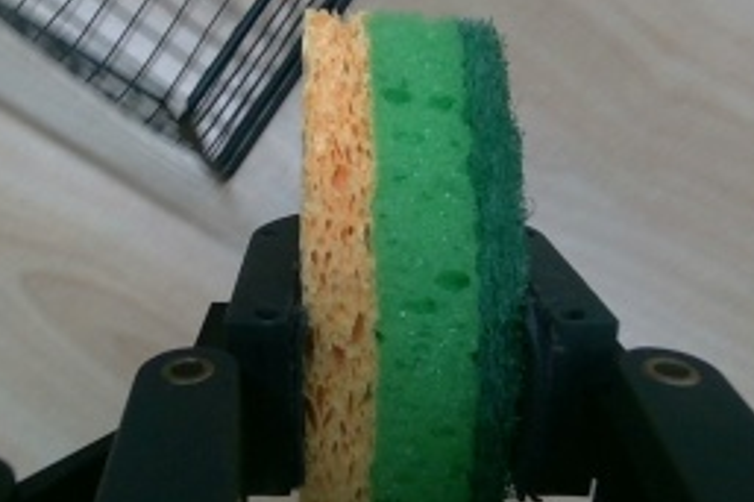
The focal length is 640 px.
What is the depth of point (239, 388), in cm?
7.0
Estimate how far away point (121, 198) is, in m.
0.221
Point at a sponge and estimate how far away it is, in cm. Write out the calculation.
Position in the image: (412, 201)
Edge pixels: (302, 294), (519, 296)
Apparent size = √((519 - 302)² + (296 - 294)²) = 217 px
Real size ≈ 2.7 cm
Distance from the camera = focal length · real size / apparent size = 640 · 2.7 / 217 = 8.0 cm
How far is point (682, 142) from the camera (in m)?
0.230
